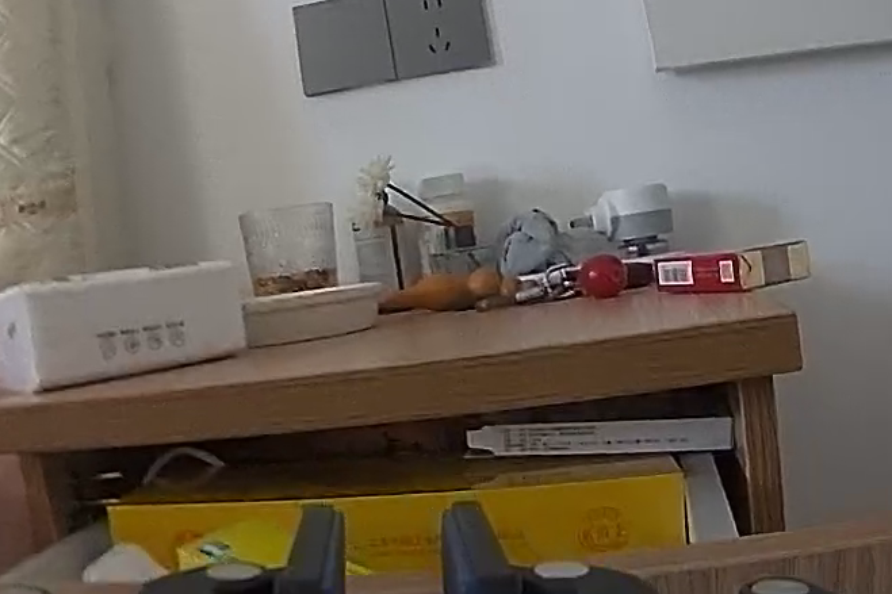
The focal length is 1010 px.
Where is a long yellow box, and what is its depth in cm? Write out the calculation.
Position in the image: (582, 509)
Endpoints: (110, 523), (684, 507)
Span in the image = √((684 − 110)² + (523 − 507)²) = 574 px
Real span ≈ 27.2 cm
Distance = focal length × real span ÷ span in the image = 1010 × 27.2 ÷ 574 = 47.9 cm
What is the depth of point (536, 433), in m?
0.483
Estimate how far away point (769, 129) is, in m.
0.832
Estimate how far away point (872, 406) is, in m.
0.828
